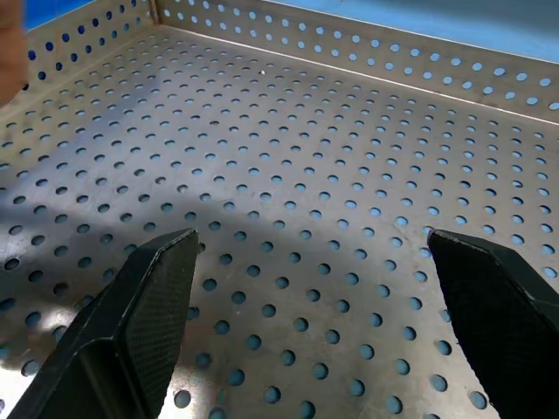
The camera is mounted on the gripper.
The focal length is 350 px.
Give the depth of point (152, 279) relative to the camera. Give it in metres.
Its depth is about 0.070 metres.
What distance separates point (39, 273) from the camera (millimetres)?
The depth is 162 millimetres.
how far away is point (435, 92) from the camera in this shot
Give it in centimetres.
26.4 centimetres, roughly.
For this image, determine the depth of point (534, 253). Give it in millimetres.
The camera is 179 millimetres from point (534, 253).
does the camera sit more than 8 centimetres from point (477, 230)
Yes.
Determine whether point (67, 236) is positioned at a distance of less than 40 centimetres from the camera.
Yes.
